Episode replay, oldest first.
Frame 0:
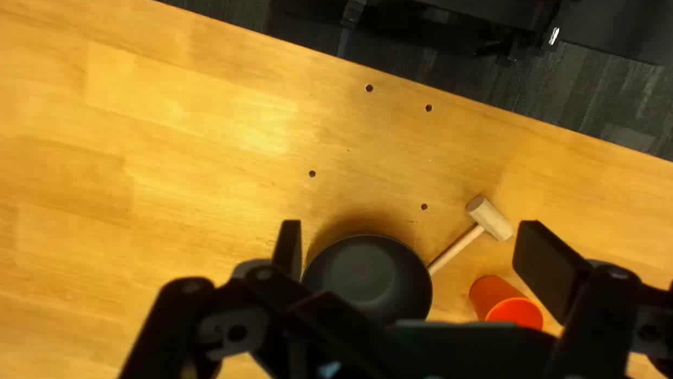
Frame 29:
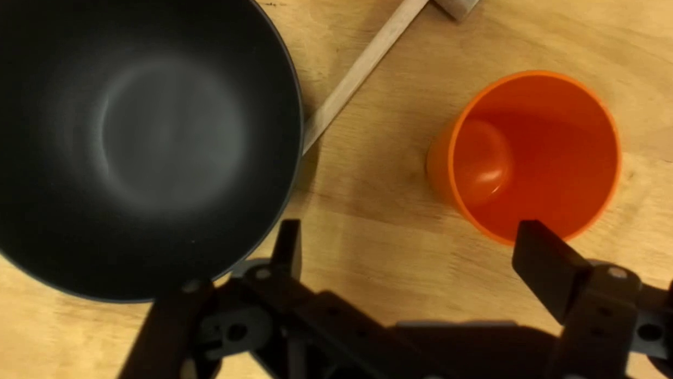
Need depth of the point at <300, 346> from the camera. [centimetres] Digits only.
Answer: 9.4
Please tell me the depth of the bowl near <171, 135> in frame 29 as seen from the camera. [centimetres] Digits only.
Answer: 25.5
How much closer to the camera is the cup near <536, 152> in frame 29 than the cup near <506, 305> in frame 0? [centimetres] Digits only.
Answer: 31.2
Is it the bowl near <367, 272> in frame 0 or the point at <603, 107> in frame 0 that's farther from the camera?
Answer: point at <603, 107> in frame 0
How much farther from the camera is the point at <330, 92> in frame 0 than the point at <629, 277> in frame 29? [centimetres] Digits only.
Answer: 39.4
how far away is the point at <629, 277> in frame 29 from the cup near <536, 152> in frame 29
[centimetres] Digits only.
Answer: 12.8
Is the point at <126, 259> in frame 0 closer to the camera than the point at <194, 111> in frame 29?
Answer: no
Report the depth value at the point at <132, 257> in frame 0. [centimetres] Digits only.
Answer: 56.3
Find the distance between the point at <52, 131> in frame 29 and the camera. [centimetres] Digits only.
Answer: 23.6
